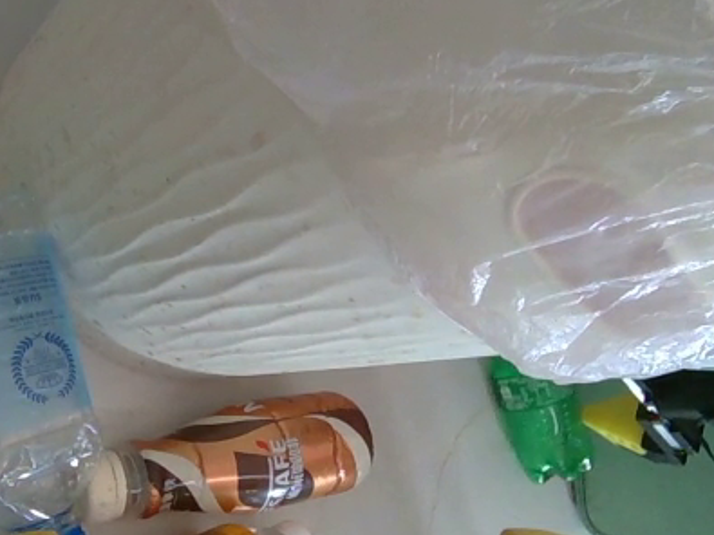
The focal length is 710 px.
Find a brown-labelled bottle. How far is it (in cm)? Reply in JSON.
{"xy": [261, 456], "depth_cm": 35.4}
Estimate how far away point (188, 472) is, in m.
0.340
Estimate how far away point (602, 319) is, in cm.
17.3
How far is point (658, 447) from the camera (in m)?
0.525
